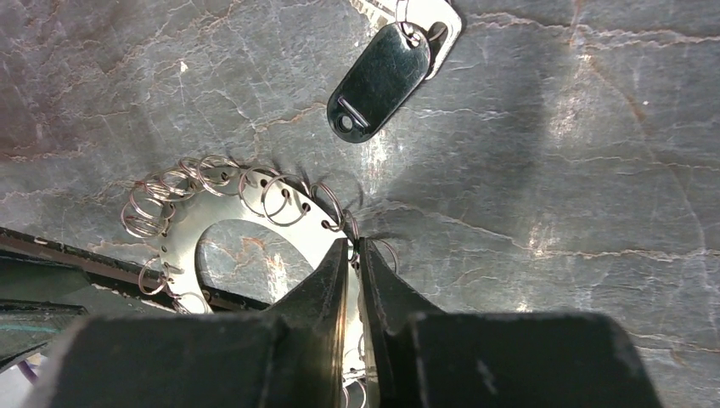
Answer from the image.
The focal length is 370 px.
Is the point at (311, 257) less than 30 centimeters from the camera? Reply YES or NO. YES.
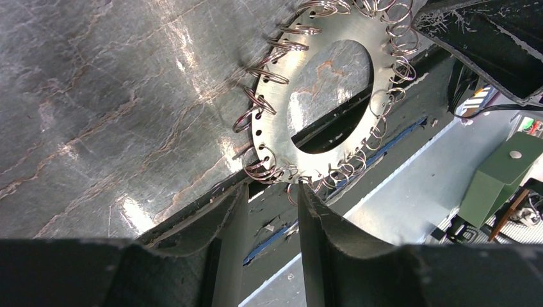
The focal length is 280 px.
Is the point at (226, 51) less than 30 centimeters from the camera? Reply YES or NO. YES.
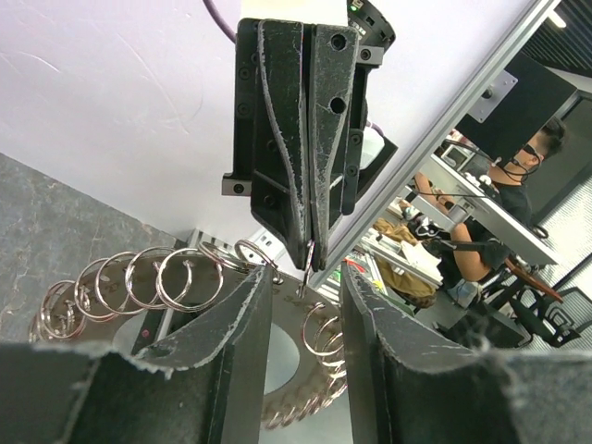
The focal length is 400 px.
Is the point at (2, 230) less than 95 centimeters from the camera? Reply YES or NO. YES.
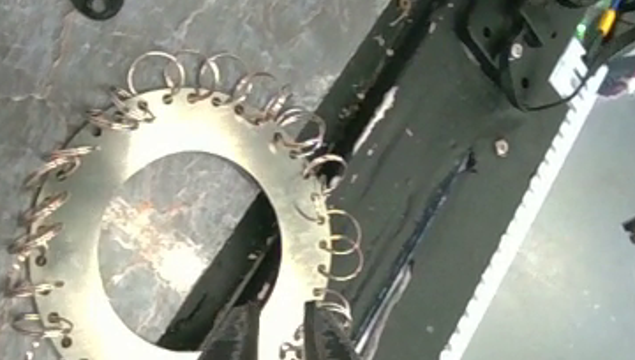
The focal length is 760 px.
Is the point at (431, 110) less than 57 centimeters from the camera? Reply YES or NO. YES.
